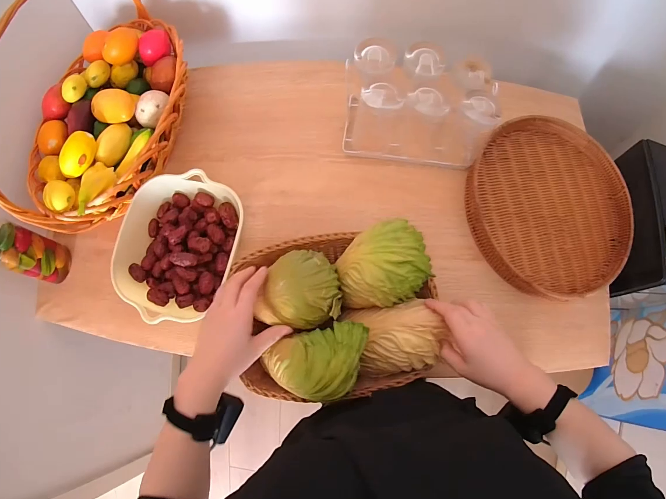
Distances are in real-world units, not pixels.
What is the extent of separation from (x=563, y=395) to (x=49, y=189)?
805 millimetres

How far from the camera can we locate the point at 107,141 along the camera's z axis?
1.695 feet

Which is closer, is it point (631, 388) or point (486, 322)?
point (486, 322)

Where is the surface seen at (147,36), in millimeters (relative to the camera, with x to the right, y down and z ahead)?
(-372, -409, 538)

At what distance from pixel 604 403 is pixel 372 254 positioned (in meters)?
1.124

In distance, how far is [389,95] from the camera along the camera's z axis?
1.544ft

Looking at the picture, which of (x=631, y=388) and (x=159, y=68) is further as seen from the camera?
(x=631, y=388)

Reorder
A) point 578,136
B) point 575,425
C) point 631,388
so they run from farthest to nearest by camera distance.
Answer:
1. point 631,388
2. point 578,136
3. point 575,425

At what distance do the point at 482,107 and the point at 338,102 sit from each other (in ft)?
0.990

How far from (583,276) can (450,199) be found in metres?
0.296

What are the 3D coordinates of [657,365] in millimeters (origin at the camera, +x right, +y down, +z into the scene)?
(933, 350, 678)

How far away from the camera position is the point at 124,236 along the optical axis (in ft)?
1.749

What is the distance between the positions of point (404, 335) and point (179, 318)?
341mm

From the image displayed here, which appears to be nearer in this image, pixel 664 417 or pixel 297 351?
pixel 297 351

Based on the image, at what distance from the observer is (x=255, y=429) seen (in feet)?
4.193

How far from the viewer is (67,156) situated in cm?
45.8

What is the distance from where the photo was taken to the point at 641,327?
772mm

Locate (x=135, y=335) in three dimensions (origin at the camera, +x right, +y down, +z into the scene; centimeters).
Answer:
(-37.1, 16.0, 58.4)

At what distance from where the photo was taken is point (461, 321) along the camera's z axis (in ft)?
1.324

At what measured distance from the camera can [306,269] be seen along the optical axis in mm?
436

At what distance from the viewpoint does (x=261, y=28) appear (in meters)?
0.729

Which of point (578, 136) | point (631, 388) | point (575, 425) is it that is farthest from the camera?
point (631, 388)

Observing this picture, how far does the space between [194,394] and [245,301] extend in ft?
0.425
